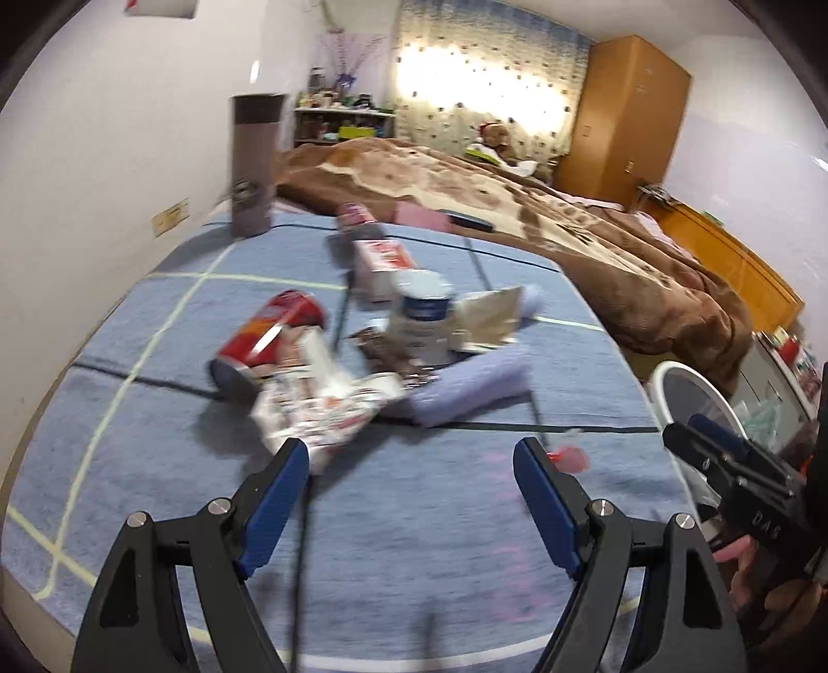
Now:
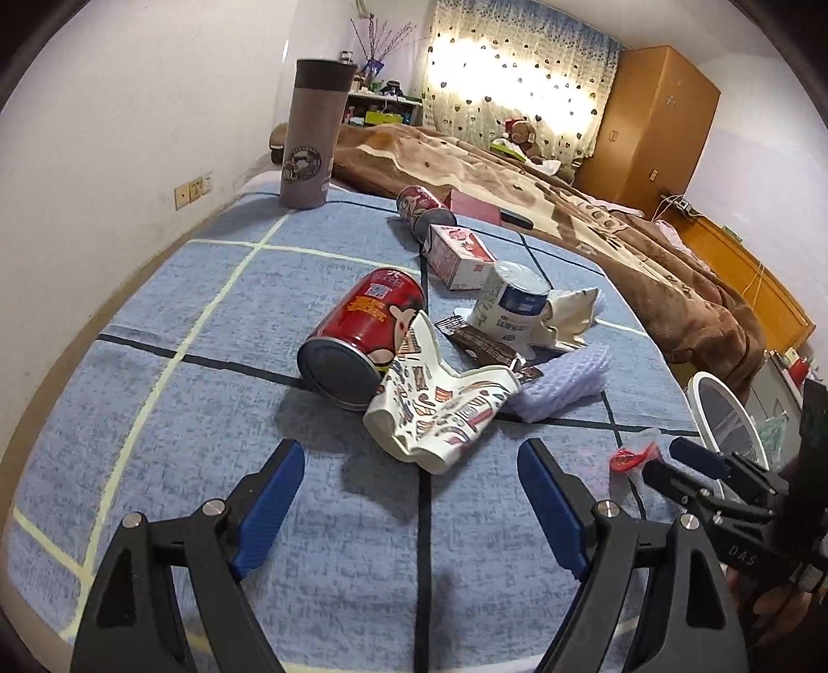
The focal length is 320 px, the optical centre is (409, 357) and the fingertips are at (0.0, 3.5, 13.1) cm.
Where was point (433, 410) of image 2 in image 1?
[317, 417]
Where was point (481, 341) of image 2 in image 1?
[384, 350]
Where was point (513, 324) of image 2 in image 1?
[416, 331]
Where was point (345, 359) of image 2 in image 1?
[235, 374]
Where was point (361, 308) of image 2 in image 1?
[252, 329]
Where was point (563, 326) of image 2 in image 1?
[483, 328]
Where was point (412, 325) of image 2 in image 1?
[301, 341]
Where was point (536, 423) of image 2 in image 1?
[437, 428]
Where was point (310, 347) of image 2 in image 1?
[212, 366]
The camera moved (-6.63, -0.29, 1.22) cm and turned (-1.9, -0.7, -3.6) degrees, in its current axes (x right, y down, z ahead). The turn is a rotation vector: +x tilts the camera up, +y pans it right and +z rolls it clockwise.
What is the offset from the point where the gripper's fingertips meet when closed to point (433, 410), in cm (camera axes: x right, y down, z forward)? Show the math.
Match in image 1: (317, 417)
Lens distortion: small
Without the rotation = (317, 417) rotated by (1.9, 0.7, 3.6) degrees = (318, 400)
Parallax in x = 318 - 433 = -115 px
Pixels from centre = 318 - 409 = -91 px
Depth = (focal length × move right - pixels from centre × move ahead) / parallax = (320 × (-6.63) - (-91) × 1.22) / (-115) = (-2121.6 - (-111.02)) / (-115) = -2010.58 / (-115) = 17.5 cm
Right of the camera = (x - centre x) × depth / focal length = (433 - 409) × 17.5 / 320 = 1.3 cm
Down from the camera = (y - centre y) × depth / focal length = (410 - 357) × 17.5 / 320 = 2.9 cm
From the fingertips = (right, down, depth) - fingertips = (1.3, 2.9, 17.5) - (0.0, 3.5, 13.1) = (1.3, -0.6, 4.4) cm
Between the fingers? no
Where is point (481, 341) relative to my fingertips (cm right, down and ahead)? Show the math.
Match in image 1: (384, 350)
Lens distortion: small
Without the rotation = (384, 350) rotated by (1.9, 0.7, 3.6) degrees = (389, 338)
Parallax in x = 389 - 481 = -92 px
Pixels from centre = 389 - 409 = -20 px
Depth = (focal length × move right - pixels from centre × move ahead) / parallax = (320 × (-6.63) - (-20) × 1.22) / (-92) = (-2121.6 - (-24.4)) / (-92) = -2097.2 / (-92) = 22.8 cm
Right of the camera = (x - centre x) × depth / focal length = (481 - 409) × 22.8 / 320 = 5.1 cm
Down from the camera = (y - centre y) × depth / focal length = (341 - 357) × 22.8 / 320 = -1.1 cm
From the fingertips = (right, down, depth) - fingertips = (5.1, -1.1, 22.8) - (0.0, 3.5, 13.1) = (5.1, -4.6, 9.7) cm
Between the fingers? no
